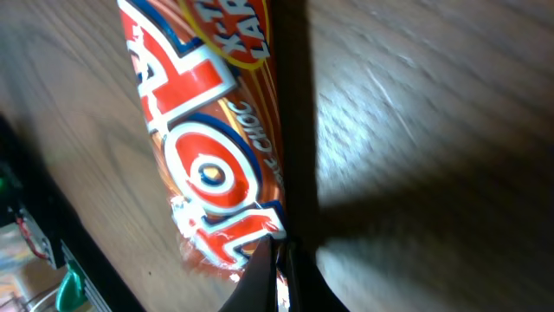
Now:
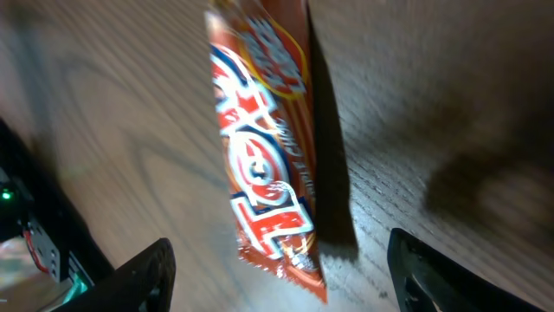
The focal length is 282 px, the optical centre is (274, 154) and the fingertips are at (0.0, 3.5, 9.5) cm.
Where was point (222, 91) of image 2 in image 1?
[140, 61]
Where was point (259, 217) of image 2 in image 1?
[215, 228]
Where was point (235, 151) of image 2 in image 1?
[174, 152]
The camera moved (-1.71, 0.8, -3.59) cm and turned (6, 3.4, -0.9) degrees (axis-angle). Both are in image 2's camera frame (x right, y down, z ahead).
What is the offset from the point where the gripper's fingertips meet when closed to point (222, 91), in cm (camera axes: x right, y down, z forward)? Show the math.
Same point in image 1: (140, 61)
Lens distortion: small
Corrected for the turn = (140, 61) rotated by (-6, -3.4, 0.9) degrees = (124, 88)
Parallax in x = 124 − 222 = -98 px
Pixels from centre = 124 − 274 = -150 px
Depth = (focal length × move right − pixels from centre × move ahead) ÷ parallax = (282 × (-1.71) − (-150) × (-3.59)) ÷ (-98) = (-482.22 − 538.5) ÷ (-98) = -1020.72 ÷ (-98) = 10.4 cm
Right of the camera = (x − centre x) × depth ÷ focal length = (222 − 274) × 10.4 ÷ 282 = -1.9 cm
Down from the camera = (y − centre y) × depth ÷ focal length = (91 − 154) × 10.4 ÷ 282 = -2.3 cm
From the fingertips = (right, down, depth) − fingertips = (-1.9, -2.3, 10.4) − (0.0, 3.5, 9.5) = (-1.9, -5.8, 0.9) cm
If I closed now, would that point be between the fingertips? no
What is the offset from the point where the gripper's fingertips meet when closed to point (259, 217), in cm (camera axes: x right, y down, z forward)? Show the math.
Same point in image 1: (215, 228)
Lens distortion: small
Corrected for the turn = (215, 228) rotated by (-6, -3.4, 0.9) degrees = (193, 261)
Parallax in x = 193 − 259 = -66 px
Pixels from centre = 193 − 274 = -81 px
Depth = (focal length × move right − pixels from centre × move ahead) ÷ parallax = (282 × (-1.71) − (-81) × (-3.59)) ÷ (-66) = (-482.22 − 290.79) ÷ (-66) = -773.01 ÷ (-66) = 11.7 cm
Right of the camera = (x − centre x) × depth ÷ focal length = (259 − 274) × 11.7 ÷ 282 = -0.6 cm
Down from the camera = (y − centre y) × depth ÷ focal length = (217 − 154) × 11.7 ÷ 282 = 2.6 cm
From the fingertips = (right, down, depth) − fingertips = (-0.6, 2.6, 11.7) − (0.0, 3.5, 9.5) = (-0.6, -0.9, 2.2) cm
If I closed now, would that point be between the fingertips? no
